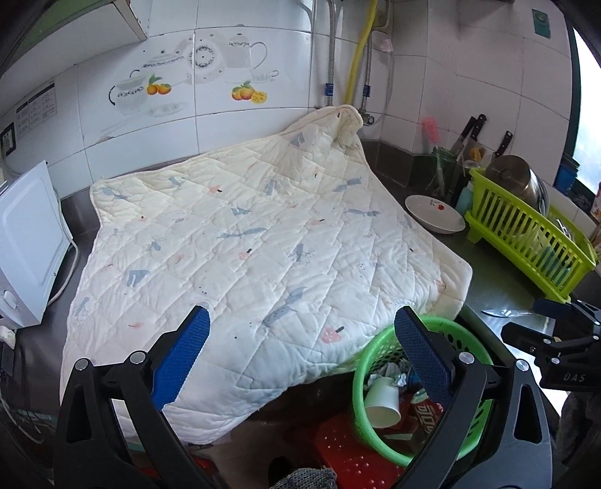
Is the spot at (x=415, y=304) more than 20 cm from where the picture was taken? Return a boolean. true
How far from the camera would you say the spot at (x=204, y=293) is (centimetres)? Roughly 33.2 cm from the viewpoint.
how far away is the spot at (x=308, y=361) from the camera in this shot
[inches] 10.6 in from the camera.
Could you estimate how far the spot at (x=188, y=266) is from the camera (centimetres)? Around 37.4 cm.
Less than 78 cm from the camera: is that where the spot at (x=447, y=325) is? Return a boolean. true
